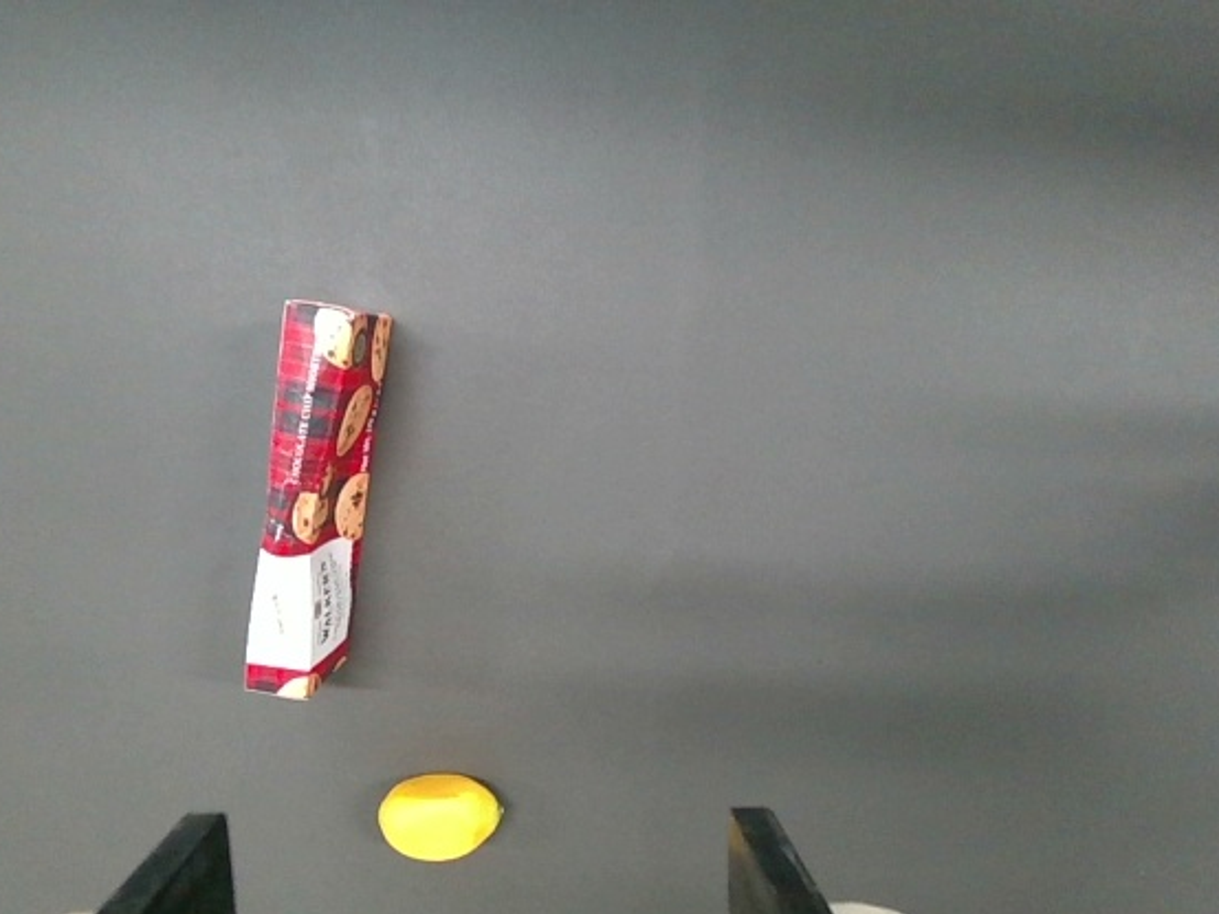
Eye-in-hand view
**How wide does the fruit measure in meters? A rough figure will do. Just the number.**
0.06

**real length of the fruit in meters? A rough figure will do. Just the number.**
0.08

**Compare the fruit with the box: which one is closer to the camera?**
box

